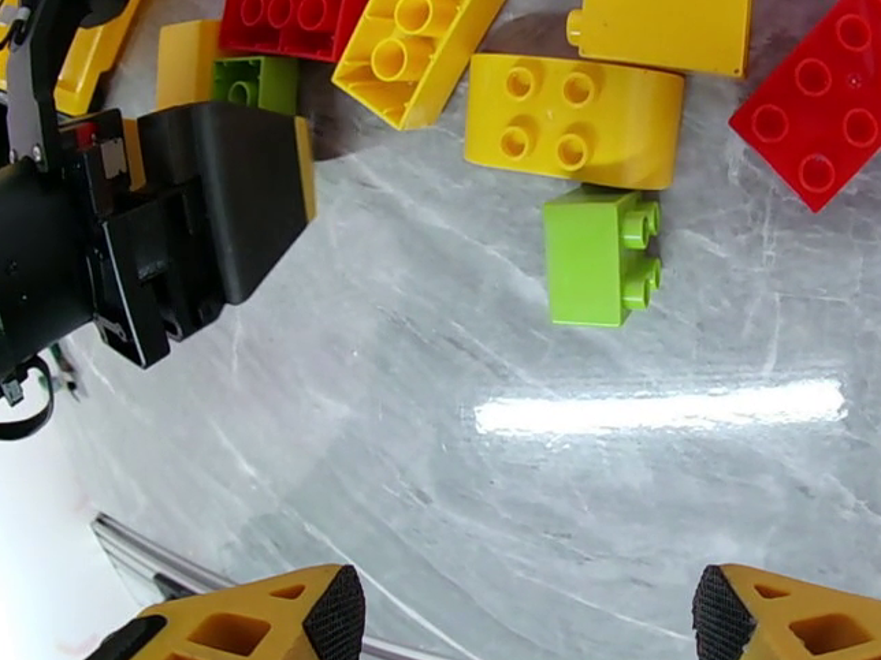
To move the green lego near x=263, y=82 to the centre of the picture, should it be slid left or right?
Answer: right
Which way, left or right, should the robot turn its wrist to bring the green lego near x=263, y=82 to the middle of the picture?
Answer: left
